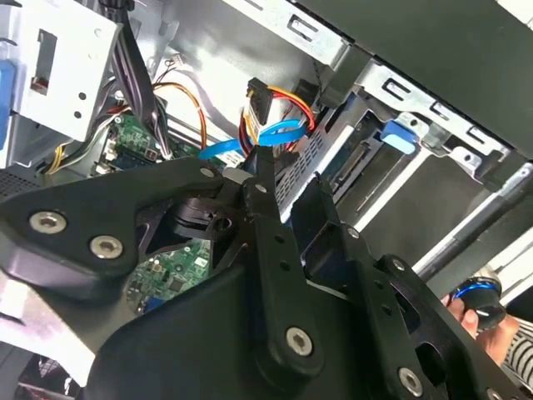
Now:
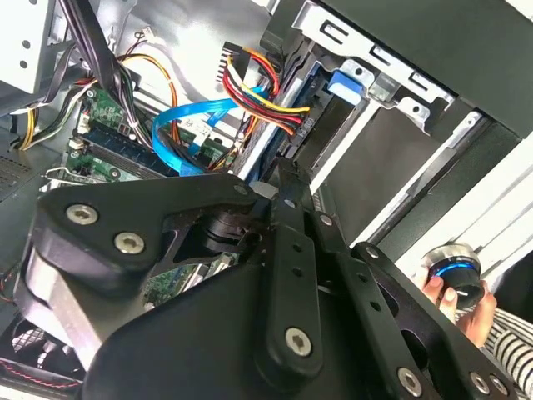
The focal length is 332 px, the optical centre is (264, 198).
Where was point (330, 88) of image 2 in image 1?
[384, 138]
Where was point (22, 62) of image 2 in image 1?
[76, 113]
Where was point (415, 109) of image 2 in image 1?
[467, 158]
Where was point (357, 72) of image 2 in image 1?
[412, 124]
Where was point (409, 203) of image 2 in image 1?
[455, 247]
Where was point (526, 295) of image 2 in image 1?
out of view
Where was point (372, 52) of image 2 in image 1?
[432, 107]
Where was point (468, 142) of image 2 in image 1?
[521, 192]
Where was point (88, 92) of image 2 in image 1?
[116, 118]
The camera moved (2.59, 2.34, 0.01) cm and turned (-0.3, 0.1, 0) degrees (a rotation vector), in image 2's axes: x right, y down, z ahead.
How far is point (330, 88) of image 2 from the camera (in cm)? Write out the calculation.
Same point in image 1: (384, 138)
Lens distortion: small
Without the rotation = (384, 138) rotated by (0.3, -0.1, 0) degrees = (383, 136)
Shift in x = 383 - 330 = 53 px
Pixels from centre = 383 - 264 = 119 px
Depth = (focal length * move right - pixels from centre * move ahead) / shift = (332 * 2.59 - 119 * 0.01) / 53 = (859.88 - 1.19) / 53 = 858.69 / 53 = 16.2 cm
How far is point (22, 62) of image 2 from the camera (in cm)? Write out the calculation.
Same point in image 1: (76, 113)
Lens distortion: small
Without the rotation = (76, 113) rotated by (0.3, -0.1, 0) degrees = (75, 111)
Shift in x = 75 - 22 = 53 px
Pixels from centre = 75 - 264 = -189 px
Depth = (focal length * move right - pixels from centre * move ahead) / shift = (332 * 2.59 - (-189) * 0.01) / 53 = (859.88 - (-1.89)) / 53 = 861.77 / 53 = 16.3 cm
